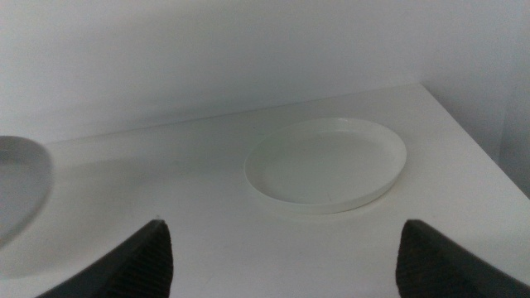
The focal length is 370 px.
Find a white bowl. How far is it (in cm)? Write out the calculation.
Position in the image: (327, 164)
Endpoints: (248, 180), (407, 151)
Size in the image = √((407 - 248)² + (180 - 151)²) = 162 px
Actual size ≈ 18.1 cm
Distance from the camera = focal length × actual size / size in the image = 370 × 18.1 / 162 = 41.3 cm
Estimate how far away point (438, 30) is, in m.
0.563
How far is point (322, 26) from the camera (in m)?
0.562
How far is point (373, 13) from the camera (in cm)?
55.2
